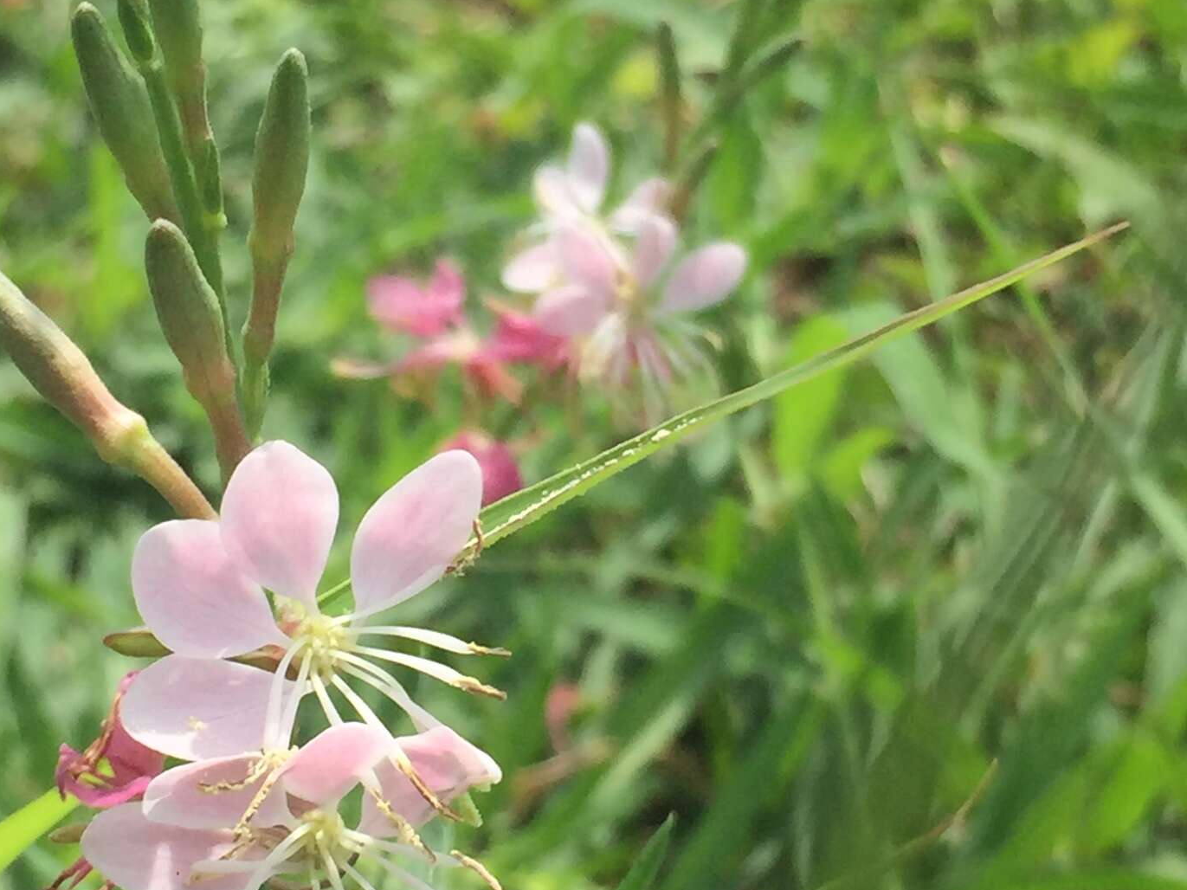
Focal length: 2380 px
- lens-to-flower cluster at (261, 818) distance: 3 inches
- camera-to-pink flower at (297, 839) distance: 3 inches
- distance camera to the point at (442, 550): 3 inches
- estimated 3D distance, the pink flower at (297, 839) to the narrow green leaf at (740, 401): 1 inch
- the narrow green leaf at (740, 401) distance from lens: 4 inches
- range the point at (176, 880) to the point at (276, 186): 1 inch
- depth to the point at (176, 880): 3 inches
